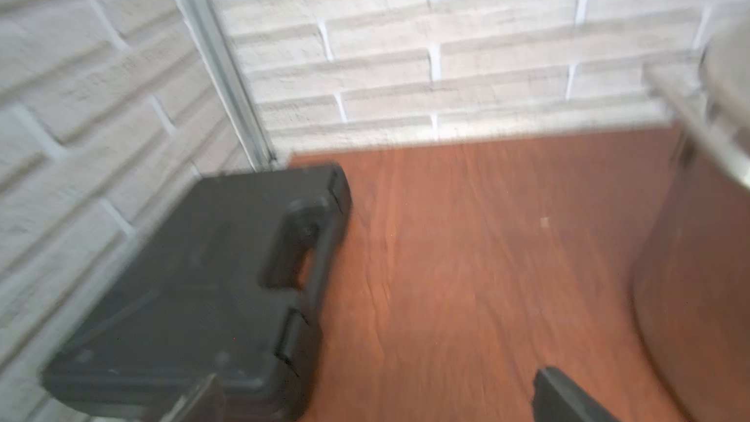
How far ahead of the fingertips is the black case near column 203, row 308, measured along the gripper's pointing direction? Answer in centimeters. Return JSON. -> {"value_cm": 10.3}
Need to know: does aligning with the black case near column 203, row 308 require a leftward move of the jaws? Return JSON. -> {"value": true}
